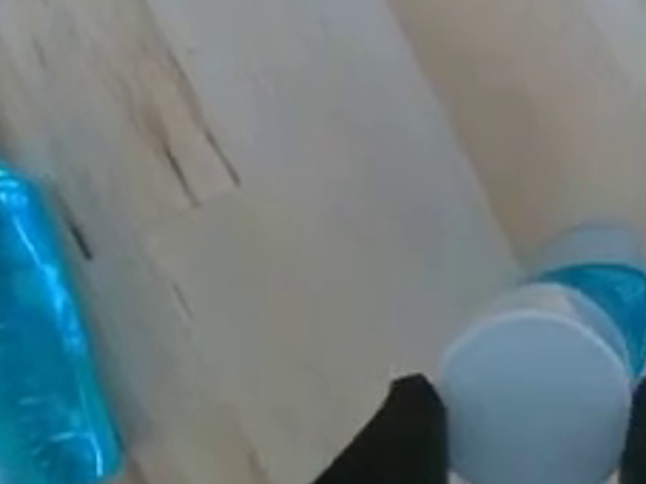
Prompt: depth check: point (300,425) vs point (371,448), which is farther
Response: point (300,425)

Prompt: Say which is nearer to the lens: point (493,337) or point (157,371).
Response: point (493,337)

Prompt: How far away does point (66,146) sit from the point where this was shot (centimetres)? Leave out the unit.
Response: 20.2

Prompt: Which one is more distant from the lens: point (140,476) or point (556,229)?
Response: point (140,476)

